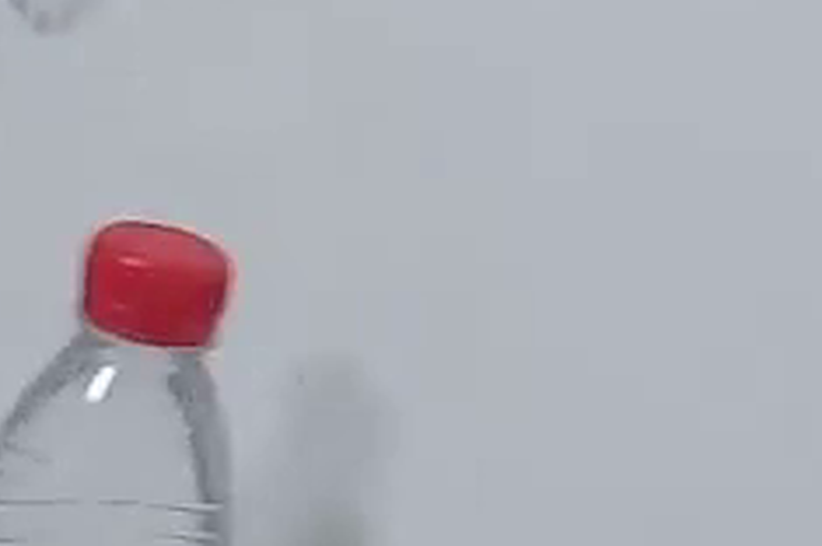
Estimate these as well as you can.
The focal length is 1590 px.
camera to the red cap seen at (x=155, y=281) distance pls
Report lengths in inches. ~12.6 in
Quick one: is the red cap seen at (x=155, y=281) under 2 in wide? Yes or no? yes
